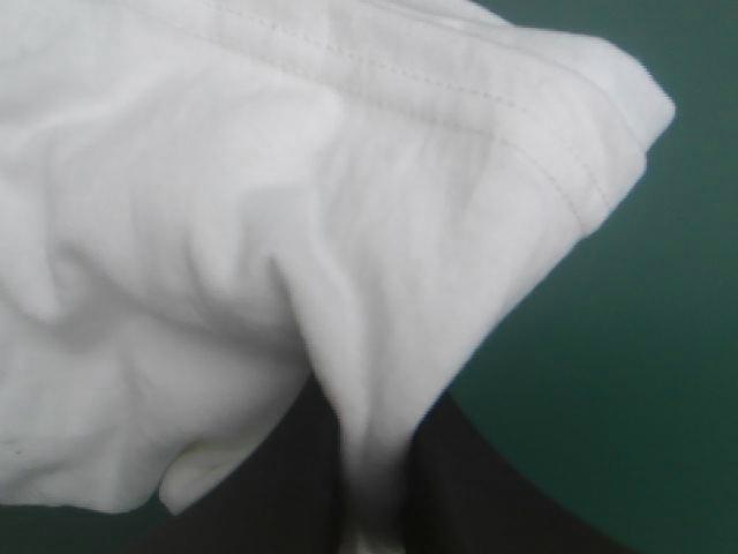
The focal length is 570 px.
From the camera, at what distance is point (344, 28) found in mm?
129

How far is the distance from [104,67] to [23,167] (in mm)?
29

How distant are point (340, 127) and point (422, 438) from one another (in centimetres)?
6.8

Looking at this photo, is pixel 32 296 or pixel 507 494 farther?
pixel 32 296

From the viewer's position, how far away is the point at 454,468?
0.08 meters

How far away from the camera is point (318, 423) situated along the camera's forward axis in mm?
91

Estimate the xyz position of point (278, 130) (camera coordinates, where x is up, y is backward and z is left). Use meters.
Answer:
(0.026, -0.123, 0.019)

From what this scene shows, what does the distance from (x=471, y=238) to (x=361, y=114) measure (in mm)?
39

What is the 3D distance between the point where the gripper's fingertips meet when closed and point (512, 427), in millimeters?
91

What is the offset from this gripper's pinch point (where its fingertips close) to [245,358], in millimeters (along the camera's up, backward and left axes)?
(8, -4, 28)

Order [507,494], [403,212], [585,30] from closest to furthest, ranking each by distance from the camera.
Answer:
[507,494], [403,212], [585,30]

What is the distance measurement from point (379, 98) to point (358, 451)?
7.3 centimetres

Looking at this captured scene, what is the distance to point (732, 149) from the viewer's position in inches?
6.99

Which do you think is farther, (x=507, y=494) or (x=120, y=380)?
(x=120, y=380)

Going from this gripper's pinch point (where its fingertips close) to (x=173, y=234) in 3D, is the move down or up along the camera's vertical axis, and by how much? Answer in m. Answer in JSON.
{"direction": "up", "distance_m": 0.035}

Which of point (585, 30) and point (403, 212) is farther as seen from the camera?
point (585, 30)

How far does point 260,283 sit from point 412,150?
41mm

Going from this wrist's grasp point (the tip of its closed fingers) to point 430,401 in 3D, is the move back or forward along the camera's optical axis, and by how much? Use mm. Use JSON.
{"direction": "back", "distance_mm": 26}

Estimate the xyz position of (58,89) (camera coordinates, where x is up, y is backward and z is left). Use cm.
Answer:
(3.7, -13.2, 7.1)

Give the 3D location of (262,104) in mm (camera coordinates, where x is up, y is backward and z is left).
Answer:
(32, -126, 23)

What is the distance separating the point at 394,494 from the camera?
101 millimetres

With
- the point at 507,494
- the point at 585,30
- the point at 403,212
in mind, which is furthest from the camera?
the point at 585,30

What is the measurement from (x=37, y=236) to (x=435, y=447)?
99 mm

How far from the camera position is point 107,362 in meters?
0.13

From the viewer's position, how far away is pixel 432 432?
8.9cm

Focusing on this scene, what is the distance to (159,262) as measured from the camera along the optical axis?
120 millimetres

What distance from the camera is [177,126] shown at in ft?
0.41
